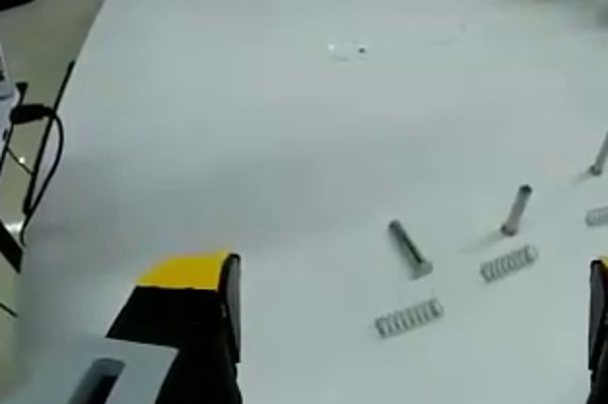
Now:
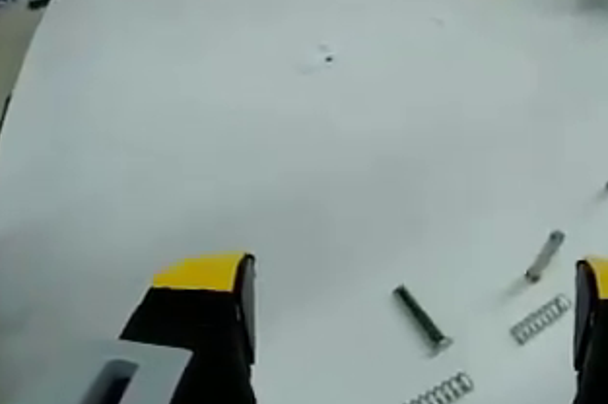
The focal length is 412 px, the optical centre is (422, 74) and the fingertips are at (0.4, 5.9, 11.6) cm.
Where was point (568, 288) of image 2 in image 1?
[539, 244]
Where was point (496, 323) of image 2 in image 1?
[469, 261]
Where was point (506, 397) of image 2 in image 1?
[470, 325]
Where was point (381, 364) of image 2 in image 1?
[367, 283]
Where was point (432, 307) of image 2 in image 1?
[418, 240]
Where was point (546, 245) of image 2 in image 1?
[517, 198]
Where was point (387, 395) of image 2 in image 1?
[367, 308]
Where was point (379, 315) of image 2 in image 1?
[373, 243]
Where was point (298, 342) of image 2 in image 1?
[303, 259]
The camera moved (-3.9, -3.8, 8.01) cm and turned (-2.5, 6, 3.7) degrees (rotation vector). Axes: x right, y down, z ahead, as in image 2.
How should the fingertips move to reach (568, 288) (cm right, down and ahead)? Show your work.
Same point in image 1: (539, 244)
Lens distortion: too large to triangulate
Estimated depth ≈ 29.3 cm
Right of the camera ≈ 12.1 cm
Down from the camera ≈ 17.7 cm
Offset = (right, down, depth) - fingertips = (12.1, 17.7, 29.3) - (0.4, 5.9, 11.6) = (11.7, 11.8, 17.7) cm
Is that point where the fingertips would close? no
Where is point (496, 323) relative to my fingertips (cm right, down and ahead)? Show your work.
Same point in image 1: (469, 261)
Lens distortion: too large to triangulate
Estimated depth ≈ 26.5 cm
Right of the camera ≈ 5.5 cm
Down from the camera ≈ 18.6 cm
Offset = (right, down, depth) - fingertips = (5.5, 18.6, 26.5) - (0.4, 5.9, 11.6) = (5.1, 12.7, 14.9) cm
Is that point where the fingertips would close? no
